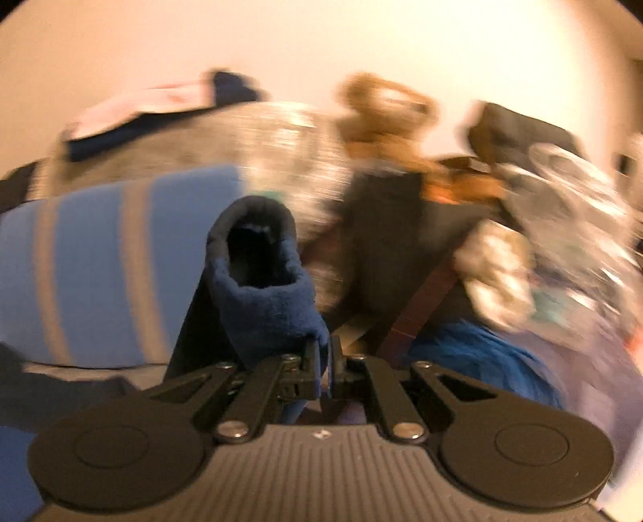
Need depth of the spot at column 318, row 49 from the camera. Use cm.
62.5 cm from the camera.
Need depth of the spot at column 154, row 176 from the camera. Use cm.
43.8 cm from the camera.
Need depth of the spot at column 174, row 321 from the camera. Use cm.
43.4 cm from the camera.
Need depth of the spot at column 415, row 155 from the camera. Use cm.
58.4 cm from the camera.
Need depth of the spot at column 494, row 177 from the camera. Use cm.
54.0 cm from the camera.
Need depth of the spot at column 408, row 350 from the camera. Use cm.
30.3 cm from the camera.
